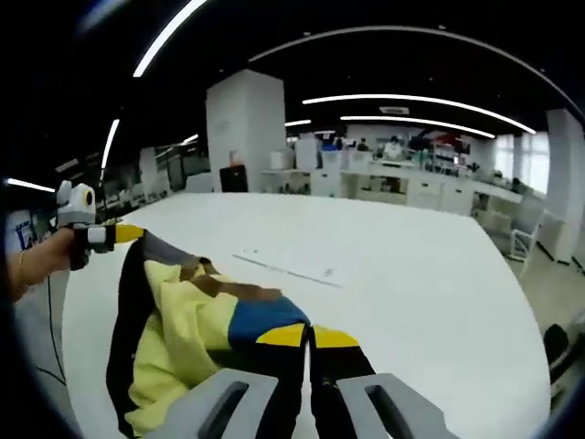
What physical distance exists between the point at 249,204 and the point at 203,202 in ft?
1.311

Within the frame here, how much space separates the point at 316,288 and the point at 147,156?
18.978ft

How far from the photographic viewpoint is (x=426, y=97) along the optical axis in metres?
2.960

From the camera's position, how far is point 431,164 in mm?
4080

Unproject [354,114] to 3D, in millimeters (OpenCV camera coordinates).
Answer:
(1602, -3793, 5077)

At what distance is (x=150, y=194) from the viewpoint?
3.920m

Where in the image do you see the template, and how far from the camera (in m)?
(288, 269), 0.403 m

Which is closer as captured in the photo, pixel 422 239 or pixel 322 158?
pixel 422 239

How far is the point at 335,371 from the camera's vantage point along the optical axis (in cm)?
6.2

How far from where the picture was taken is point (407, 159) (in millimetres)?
4632

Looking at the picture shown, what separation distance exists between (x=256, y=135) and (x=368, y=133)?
4051mm

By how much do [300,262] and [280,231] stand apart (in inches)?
7.51

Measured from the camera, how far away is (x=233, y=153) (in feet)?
8.473

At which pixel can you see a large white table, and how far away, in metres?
[411,274], 0.347 metres

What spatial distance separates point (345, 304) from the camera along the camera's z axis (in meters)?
0.299

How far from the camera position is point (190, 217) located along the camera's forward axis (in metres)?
0.825

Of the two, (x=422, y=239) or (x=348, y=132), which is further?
(x=348, y=132)

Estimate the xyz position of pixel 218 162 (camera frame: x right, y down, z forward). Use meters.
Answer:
(-1.416, -1.222, 2.843)
